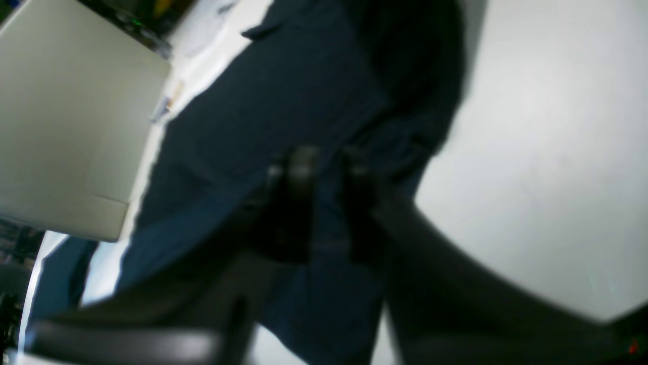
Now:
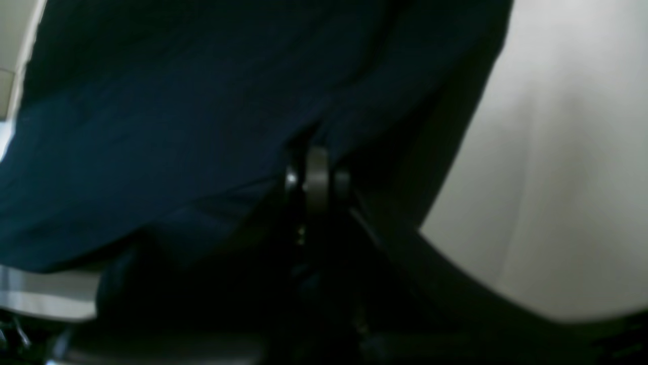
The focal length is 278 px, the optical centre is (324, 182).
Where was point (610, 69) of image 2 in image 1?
[596, 114]
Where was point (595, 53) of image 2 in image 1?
[581, 107]
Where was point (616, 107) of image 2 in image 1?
[611, 137]
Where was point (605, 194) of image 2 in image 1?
[630, 198]
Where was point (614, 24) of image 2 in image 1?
[587, 87]
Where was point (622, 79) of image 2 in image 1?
[607, 119]
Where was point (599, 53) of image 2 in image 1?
[584, 106]
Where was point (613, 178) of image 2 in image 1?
[631, 185]
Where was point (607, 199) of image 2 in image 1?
[633, 201]
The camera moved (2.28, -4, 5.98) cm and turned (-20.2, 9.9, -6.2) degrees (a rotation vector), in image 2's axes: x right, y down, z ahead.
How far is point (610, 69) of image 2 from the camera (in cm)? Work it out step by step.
In image 1: (596, 114)
Lens distortion: small
Without the rotation = (596, 114) rotated by (20.2, -9.9, 6.2) degrees = (552, 45)
Shift in x = 552 - 610 = -58 px
Pixels from centre = 552 - 324 = 228 px
Depth = (focal length * move right - pixels from centre * move ahead) / shift = (278 * 2.28 - 228 * 5.98) / (-58) = (633.84 - 1363.44) / (-58) = -729.6 / (-58) = 12.6 cm
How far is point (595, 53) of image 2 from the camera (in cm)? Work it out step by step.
In image 1: (581, 107)
Lens distortion: small
Without the rotation = (581, 107) rotated by (20.2, -9.9, 6.2) degrees = (543, 34)
Shift in x = 543 - 595 = -52 px
Pixels from centre = 543 - 324 = 219 px
Depth = (focal length * move right - pixels from centre * move ahead) / shift = (278 * 2.28 - 219 * 5.98) / (-52) = (633.84 - 1309.62) / (-52) = -675.78 / (-52) = 13.0 cm
